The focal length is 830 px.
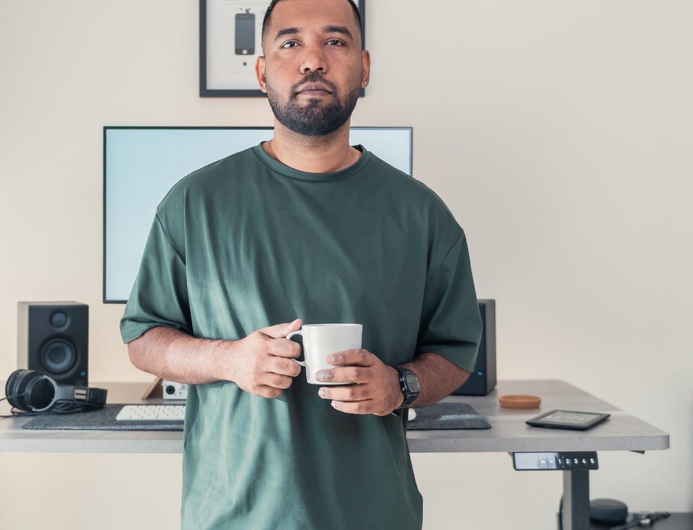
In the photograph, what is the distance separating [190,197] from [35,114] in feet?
4.20

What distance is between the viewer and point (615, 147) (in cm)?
245

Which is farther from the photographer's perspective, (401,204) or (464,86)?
(464,86)

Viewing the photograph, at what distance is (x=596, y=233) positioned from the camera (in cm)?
245

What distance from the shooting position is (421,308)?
4.42ft

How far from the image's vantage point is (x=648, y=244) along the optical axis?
2.45m

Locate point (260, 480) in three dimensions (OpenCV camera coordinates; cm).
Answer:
(-13, 32, 121)

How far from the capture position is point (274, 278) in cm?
126

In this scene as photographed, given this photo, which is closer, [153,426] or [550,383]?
[153,426]

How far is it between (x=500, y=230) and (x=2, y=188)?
1.45 metres

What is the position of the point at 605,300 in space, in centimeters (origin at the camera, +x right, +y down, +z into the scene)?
(75, 10, 245)

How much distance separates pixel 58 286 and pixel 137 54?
2.34 feet

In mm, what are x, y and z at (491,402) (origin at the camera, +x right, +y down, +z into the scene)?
(356, 339, 2063)

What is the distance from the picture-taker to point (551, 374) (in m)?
2.45

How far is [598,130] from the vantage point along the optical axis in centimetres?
244

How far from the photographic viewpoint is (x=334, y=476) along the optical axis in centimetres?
122

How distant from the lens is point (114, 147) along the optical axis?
2120 millimetres

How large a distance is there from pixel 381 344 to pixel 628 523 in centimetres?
138

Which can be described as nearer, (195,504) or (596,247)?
(195,504)

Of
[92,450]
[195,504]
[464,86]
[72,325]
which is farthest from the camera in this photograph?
[464,86]

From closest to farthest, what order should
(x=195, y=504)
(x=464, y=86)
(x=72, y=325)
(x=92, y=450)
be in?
1. (x=195, y=504)
2. (x=92, y=450)
3. (x=72, y=325)
4. (x=464, y=86)

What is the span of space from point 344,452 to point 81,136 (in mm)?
1523

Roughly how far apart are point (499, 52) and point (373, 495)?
1576mm
